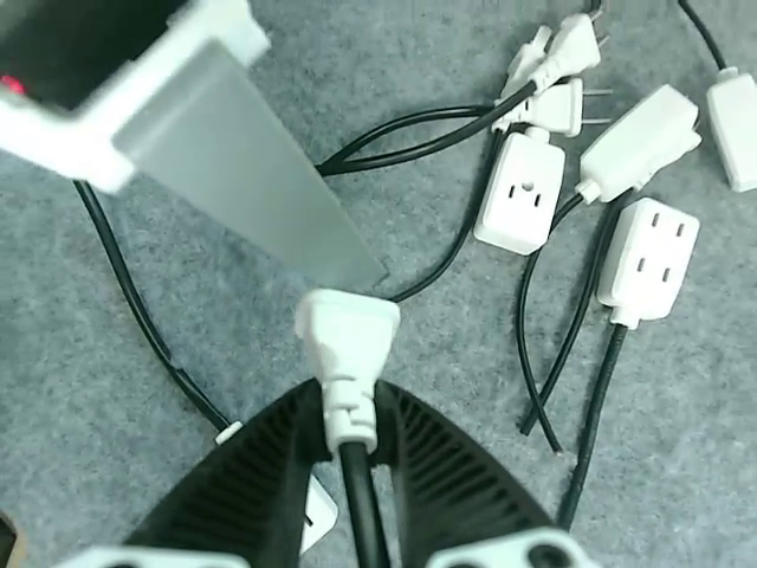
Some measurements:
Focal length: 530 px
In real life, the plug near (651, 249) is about 56 mm long.
